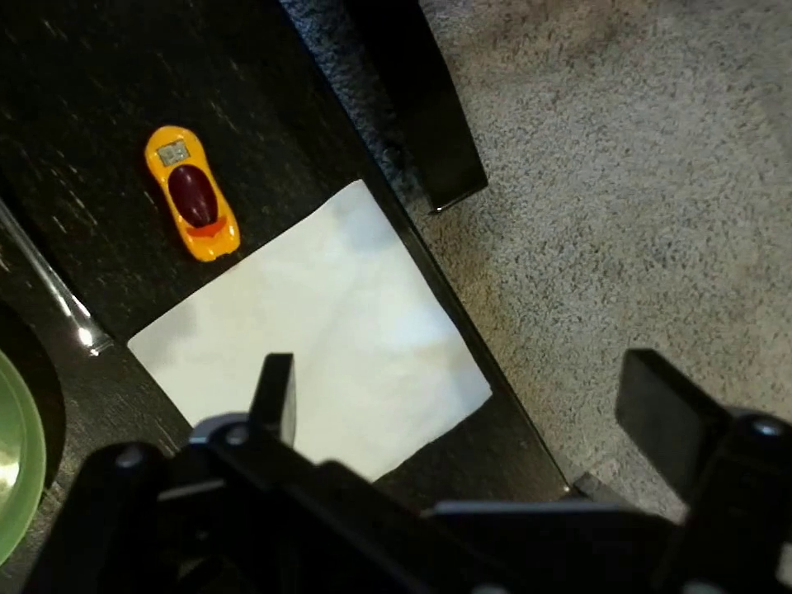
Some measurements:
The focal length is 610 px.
the toy car depth estimate (millimeters)	318
the white paper depth estimate (millimeters)	366
the table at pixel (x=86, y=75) depth estimate (millimeters)	316
object length the toy car (millimeters)	74
width across the toy car (millimeters)	27
Euclidean distance the table to the toy car at pixel (x=193, y=196) (millimeters)	84
